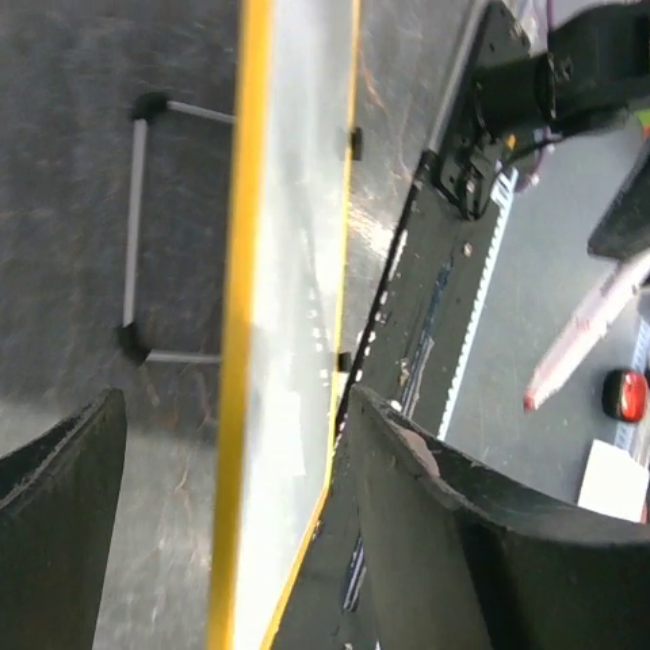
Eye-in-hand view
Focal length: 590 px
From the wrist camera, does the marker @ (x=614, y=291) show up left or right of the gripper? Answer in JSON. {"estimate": "right"}
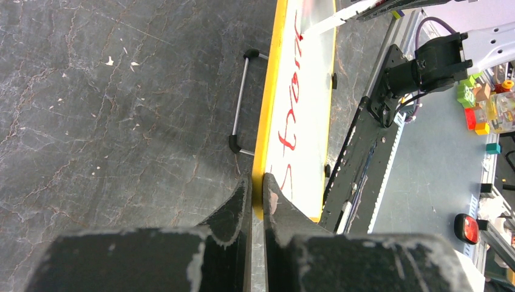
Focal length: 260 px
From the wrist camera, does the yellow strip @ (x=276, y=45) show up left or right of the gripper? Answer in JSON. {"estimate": "right"}
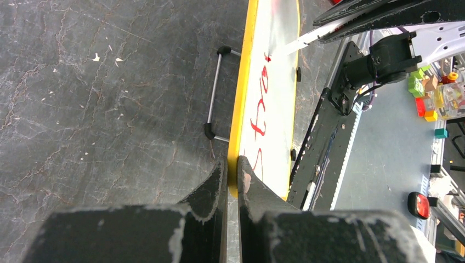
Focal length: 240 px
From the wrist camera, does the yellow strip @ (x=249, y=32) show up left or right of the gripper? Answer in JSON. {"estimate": "right"}
